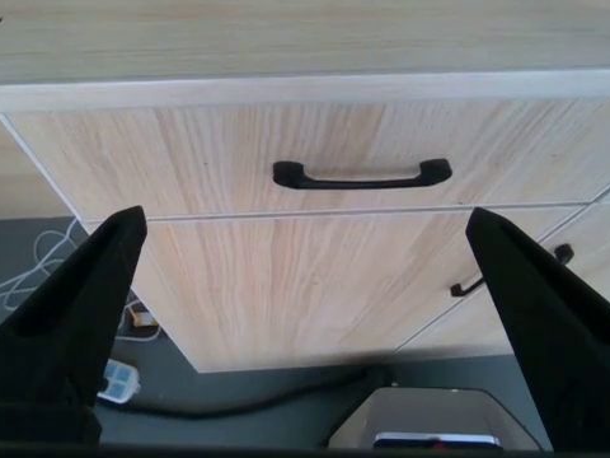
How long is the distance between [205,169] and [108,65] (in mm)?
88

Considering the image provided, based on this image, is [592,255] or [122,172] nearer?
[122,172]

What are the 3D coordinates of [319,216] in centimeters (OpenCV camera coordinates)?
(1.3, -1.0, 35.9)

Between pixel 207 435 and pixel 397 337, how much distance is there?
470 mm

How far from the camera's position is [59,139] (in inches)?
9.65

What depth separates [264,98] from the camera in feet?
0.77

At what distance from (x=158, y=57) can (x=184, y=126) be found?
40 millimetres

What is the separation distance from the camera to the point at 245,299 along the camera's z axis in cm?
52.0

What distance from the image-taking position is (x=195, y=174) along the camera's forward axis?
28.9 cm

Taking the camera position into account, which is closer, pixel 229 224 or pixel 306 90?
pixel 306 90

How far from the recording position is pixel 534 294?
104 millimetres

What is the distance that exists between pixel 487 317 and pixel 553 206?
0.36 metres

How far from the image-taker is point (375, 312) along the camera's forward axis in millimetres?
618

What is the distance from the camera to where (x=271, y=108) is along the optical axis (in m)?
0.24

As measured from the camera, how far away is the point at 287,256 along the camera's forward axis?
1.382ft

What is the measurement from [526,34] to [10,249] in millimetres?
1152

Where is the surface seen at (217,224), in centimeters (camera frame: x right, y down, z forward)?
(-7.3, -0.3, 35.3)

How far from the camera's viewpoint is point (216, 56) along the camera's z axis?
230mm

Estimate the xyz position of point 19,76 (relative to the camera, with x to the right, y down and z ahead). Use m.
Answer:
(-0.148, -0.079, 0.213)

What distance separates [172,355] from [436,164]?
83.7 cm

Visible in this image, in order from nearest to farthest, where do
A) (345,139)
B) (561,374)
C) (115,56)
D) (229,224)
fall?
(561,374), (115,56), (345,139), (229,224)

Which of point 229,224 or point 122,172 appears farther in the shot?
point 229,224

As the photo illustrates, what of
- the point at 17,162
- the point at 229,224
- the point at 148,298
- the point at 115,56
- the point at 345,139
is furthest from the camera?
the point at 17,162
